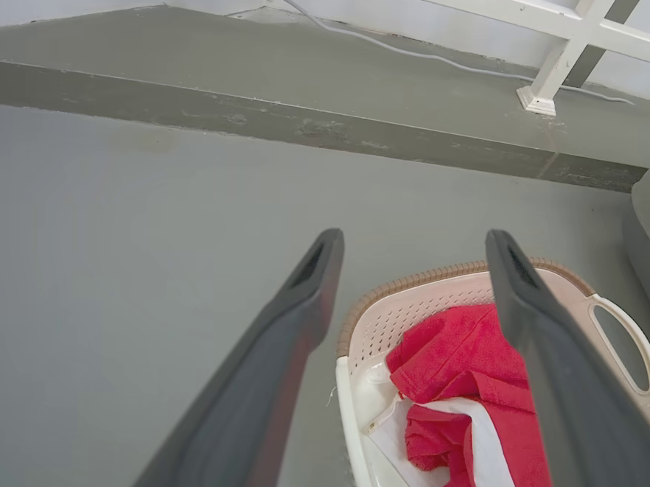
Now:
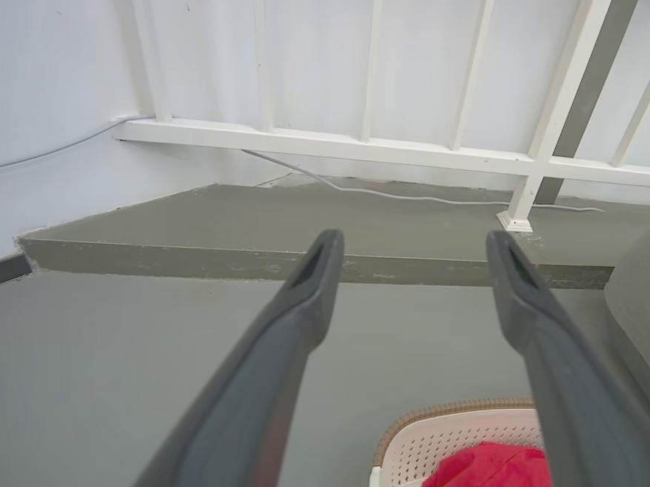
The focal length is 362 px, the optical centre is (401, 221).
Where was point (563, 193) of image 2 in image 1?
[592, 78]
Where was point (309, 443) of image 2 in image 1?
hidden
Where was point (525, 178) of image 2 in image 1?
[564, 43]
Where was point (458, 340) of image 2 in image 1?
[456, 228]
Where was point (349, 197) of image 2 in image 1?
[340, 44]
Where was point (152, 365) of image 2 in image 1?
[79, 222]
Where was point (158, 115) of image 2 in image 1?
out of view
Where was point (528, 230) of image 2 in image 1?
[551, 113]
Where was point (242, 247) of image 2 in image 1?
[197, 87]
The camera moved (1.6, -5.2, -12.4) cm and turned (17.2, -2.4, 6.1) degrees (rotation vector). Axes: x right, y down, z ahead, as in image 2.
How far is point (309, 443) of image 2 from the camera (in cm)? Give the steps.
Match in image 1: hidden, so can't triangulate
Depth by eye ≈ 49.0 cm
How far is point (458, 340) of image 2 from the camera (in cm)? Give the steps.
Match in image 1: (456, 228)
Lens distortion: small
Without the rotation = (456, 228) rotated by (-17.2, 2.4, -6.1) degrees = (481, 334)
Shift in x = 481 − 458 = 23 px
Pixels from centre = 481 − 401 = 80 px
Depth = (focal length × move right − pixels from centre × move ahead) / shift = (362 × 1.6 − 80 × (-12.4)) / 23 = (579.2 − (-992)) / 23 = 1571.2 / 23 = 68.3 cm
